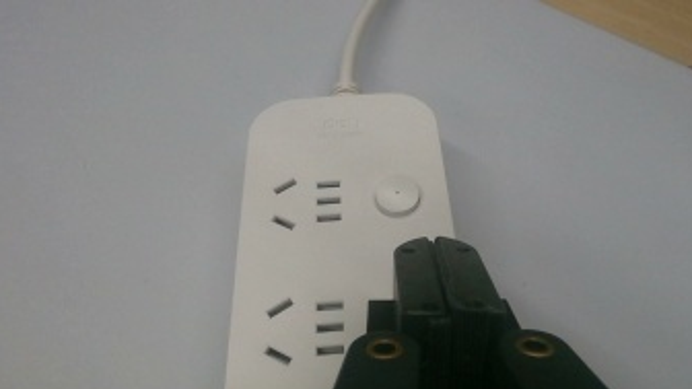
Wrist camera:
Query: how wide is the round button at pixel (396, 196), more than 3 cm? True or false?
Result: false
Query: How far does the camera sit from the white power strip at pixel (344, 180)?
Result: about 14.8 cm
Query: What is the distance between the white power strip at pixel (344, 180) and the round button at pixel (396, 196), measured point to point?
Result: about 1.8 cm
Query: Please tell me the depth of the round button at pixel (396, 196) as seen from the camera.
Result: about 14.3 cm
